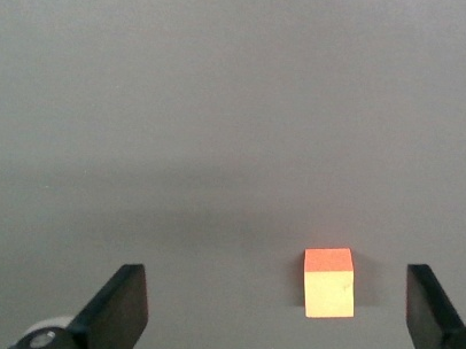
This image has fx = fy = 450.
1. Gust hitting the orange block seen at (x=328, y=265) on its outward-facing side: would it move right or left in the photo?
left
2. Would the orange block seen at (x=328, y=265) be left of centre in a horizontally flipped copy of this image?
yes
